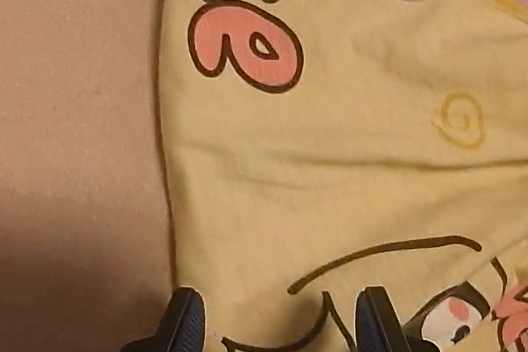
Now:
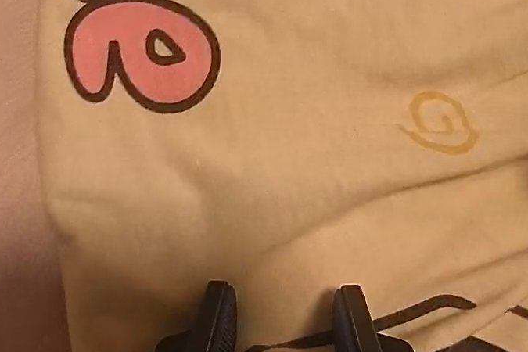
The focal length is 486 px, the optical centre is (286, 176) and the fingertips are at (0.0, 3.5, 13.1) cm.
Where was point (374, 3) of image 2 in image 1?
[413, 32]
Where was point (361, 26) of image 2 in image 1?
[399, 51]
